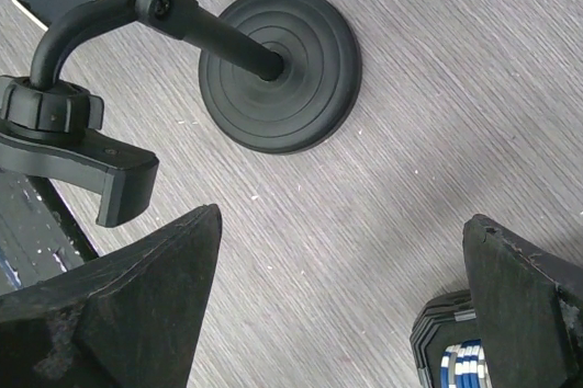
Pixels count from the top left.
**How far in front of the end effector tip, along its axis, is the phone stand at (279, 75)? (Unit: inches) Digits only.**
6

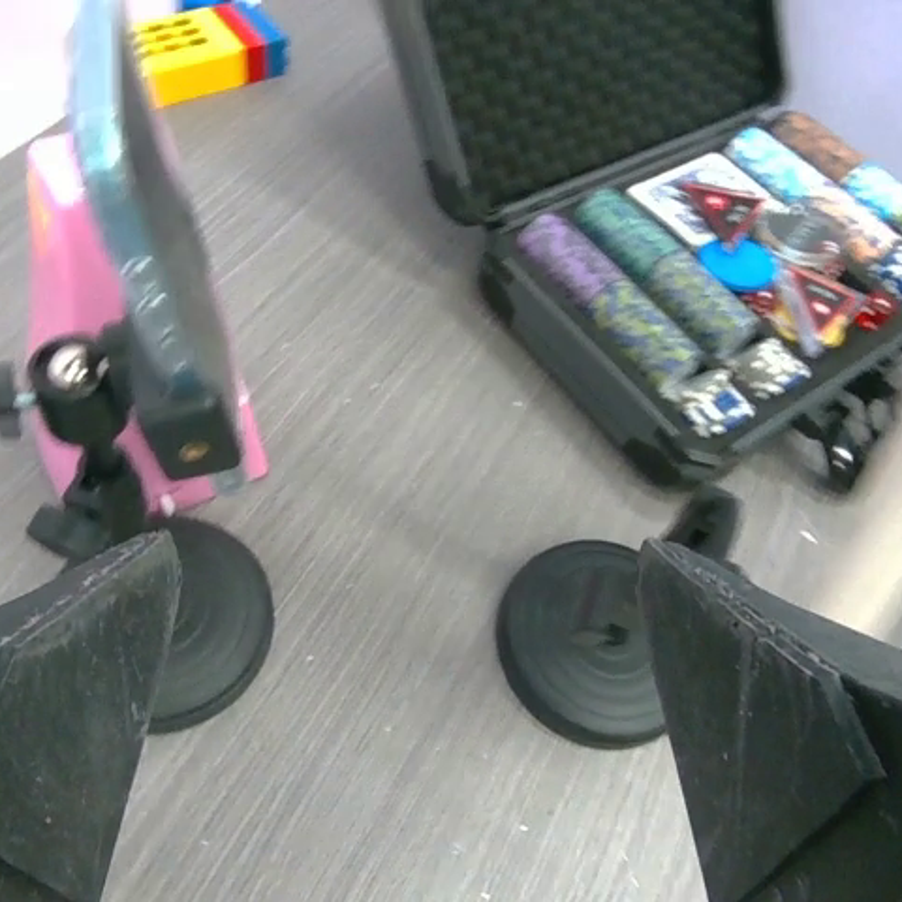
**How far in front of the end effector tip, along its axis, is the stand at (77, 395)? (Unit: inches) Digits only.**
3

